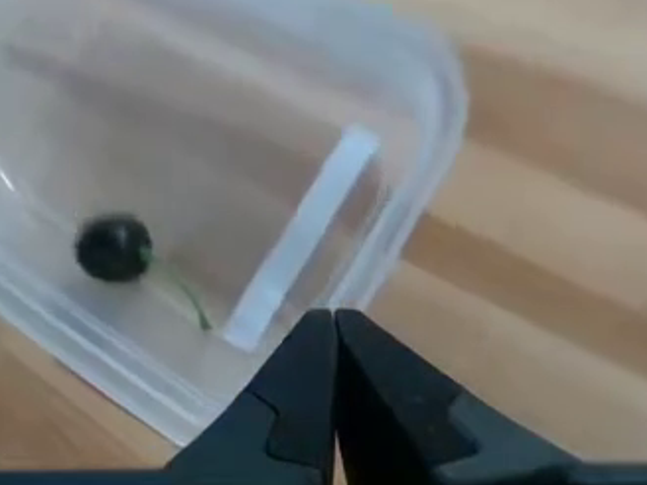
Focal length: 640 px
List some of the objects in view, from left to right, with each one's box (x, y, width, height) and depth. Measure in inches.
dark cherry: [75, 213, 77, 71], 9.0 in
white strip: [223, 126, 158, 225], 8.6 in

